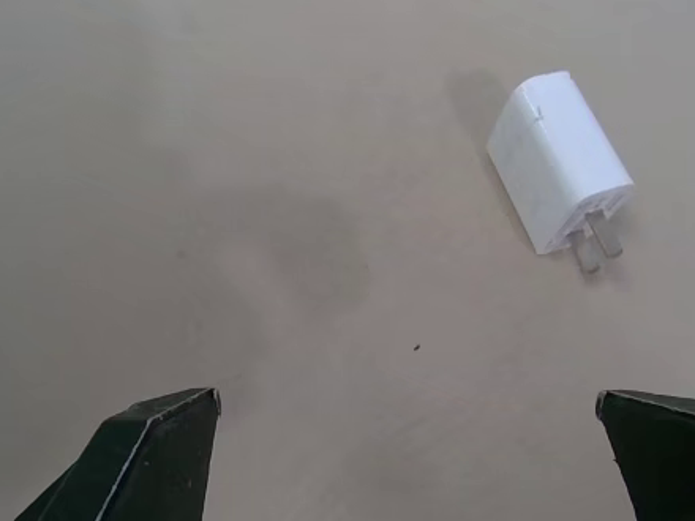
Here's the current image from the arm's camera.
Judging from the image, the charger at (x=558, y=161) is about 2.3 in long.
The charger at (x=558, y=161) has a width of 1.3 in.
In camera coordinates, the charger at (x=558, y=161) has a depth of 6.8 in.
